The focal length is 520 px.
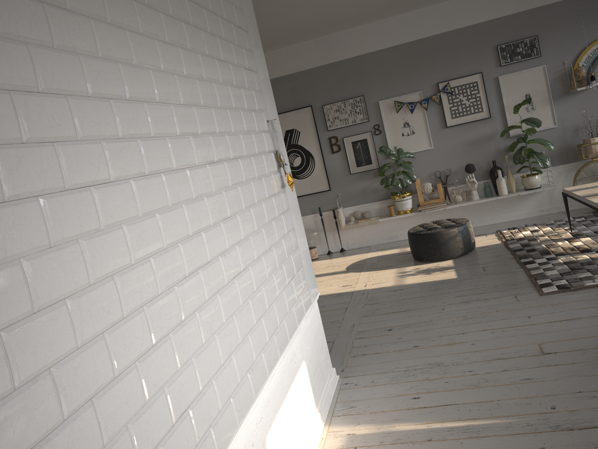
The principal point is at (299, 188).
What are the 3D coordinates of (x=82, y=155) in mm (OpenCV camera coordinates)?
(-557, -87, 1326)

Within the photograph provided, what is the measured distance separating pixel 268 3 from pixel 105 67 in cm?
385

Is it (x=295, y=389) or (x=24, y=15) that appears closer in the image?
(x=24, y=15)

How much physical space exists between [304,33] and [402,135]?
1.90 metres

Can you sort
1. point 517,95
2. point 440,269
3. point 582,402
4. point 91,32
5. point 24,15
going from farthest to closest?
1. point 517,95
2. point 440,269
3. point 582,402
4. point 91,32
5. point 24,15

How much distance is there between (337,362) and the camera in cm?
369

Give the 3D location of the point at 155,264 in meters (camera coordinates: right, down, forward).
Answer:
(-0.43, 0.23, 1.56)

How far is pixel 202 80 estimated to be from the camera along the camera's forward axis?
7.27 feet

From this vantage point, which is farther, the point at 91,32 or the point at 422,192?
the point at 422,192

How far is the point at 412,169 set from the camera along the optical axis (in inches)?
265

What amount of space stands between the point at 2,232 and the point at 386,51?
6523 millimetres

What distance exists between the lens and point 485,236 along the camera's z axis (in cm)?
635

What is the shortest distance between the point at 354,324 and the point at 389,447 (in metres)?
1.82

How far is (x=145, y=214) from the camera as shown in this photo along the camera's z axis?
1.57 metres

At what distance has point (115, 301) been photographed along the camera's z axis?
1.34 metres

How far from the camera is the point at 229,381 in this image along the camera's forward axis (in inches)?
73.6

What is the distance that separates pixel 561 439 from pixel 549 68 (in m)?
5.41

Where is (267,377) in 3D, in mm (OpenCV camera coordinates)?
(-137, 811, 2230)

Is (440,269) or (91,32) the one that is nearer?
(91,32)

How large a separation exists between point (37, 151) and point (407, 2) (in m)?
5.92

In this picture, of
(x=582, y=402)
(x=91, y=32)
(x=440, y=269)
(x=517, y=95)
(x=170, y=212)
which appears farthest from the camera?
(x=517, y=95)

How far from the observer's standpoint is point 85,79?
142 centimetres

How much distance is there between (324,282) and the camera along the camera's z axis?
5.94m
